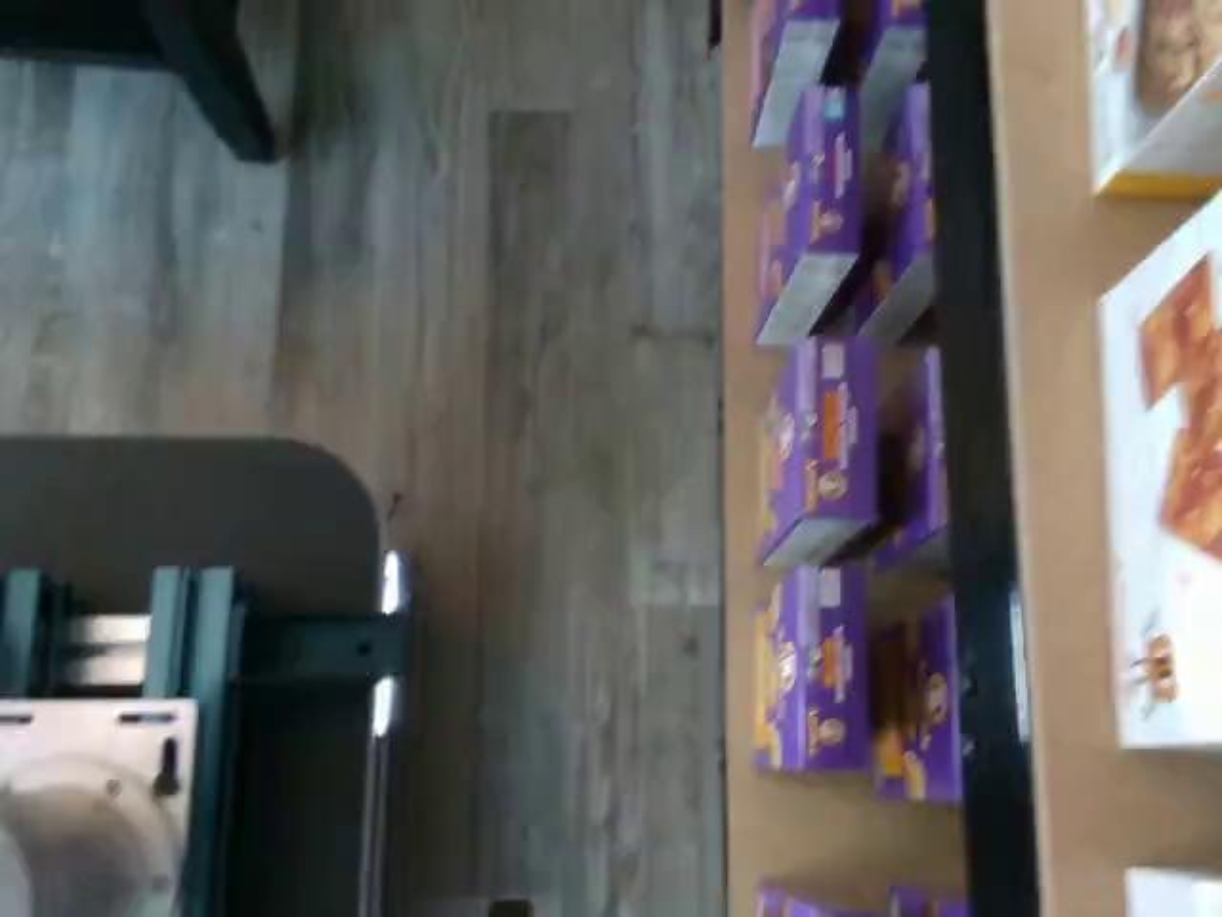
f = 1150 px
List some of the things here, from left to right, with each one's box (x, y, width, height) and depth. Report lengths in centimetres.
dark green metal frame: [0, 567, 411, 350], 64.3 cm
black furniture leg: [143, 0, 134, 162], 94.8 cm
purple box: [750, 0, 105, 147], 93.1 cm
purple box: [756, 565, 115, 207], 77.8 cm
purple box: [756, 86, 107, 260], 86.3 cm
purple box: [760, 338, 118, 227], 82.4 cm
purple box: [855, 84, 81, 260], 92.2 cm
purple box: [861, 0, 65, 155], 90.7 cm
purple box: [871, 600, 91, 202], 85.8 cm
purple box: [873, 348, 76, 225], 86.1 cm
white food box: [1086, 0, 136, 199], 33.8 cm
white food box: [1100, 197, 122, 552], 32.3 cm

